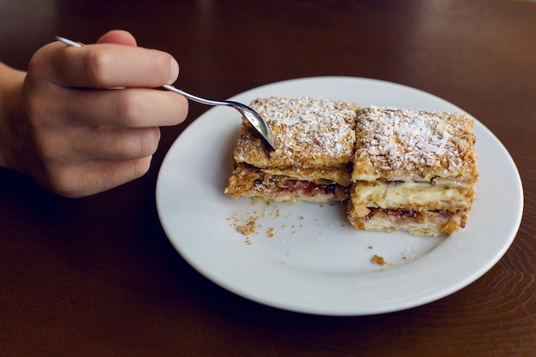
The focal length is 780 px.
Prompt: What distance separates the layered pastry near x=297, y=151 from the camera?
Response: It's about 45.2 cm away.

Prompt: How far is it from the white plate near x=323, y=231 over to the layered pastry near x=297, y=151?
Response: About 4.8 cm apart.

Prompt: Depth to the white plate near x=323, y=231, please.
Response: It's 44.5 cm away.

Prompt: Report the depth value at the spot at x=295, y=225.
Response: I'd estimate 45.0 cm.

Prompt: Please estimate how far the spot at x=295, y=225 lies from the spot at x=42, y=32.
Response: About 29.0 cm.

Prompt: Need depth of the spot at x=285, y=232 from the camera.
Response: I'd say 44.4 cm.

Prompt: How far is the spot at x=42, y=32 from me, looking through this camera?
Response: The camera is 61.3 cm from the spot at x=42, y=32.

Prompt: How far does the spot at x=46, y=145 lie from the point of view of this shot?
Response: 40.3 cm, roughly.

